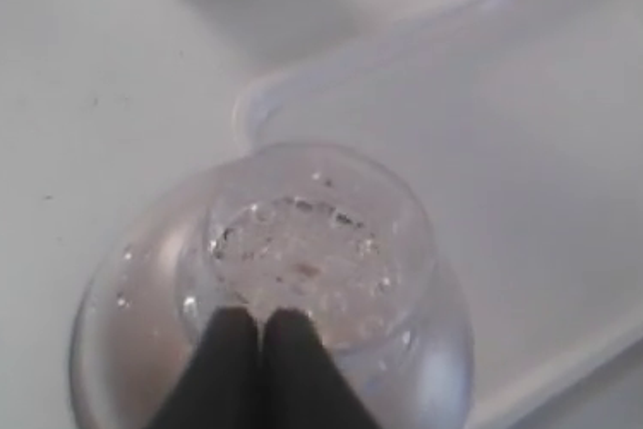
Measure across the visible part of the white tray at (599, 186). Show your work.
Physical size ~ 17.6 cm
Opposite edges: (434, 14), (641, 337)
Size in the image = sqrt((641 - 434)**2 + (337 - 14)**2) = 384 px
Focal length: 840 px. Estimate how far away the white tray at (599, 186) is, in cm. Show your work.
Depth = focal length * physical size / size in the image = 840 * 17.6 / 384 = 38.5 cm
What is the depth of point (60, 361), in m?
0.329
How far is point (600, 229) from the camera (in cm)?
37.1
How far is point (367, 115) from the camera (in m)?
0.390
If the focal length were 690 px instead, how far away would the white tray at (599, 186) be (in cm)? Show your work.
Depth = focal length * physical size / size in the image = 690 * 17.6 / 384 = 31.6 cm
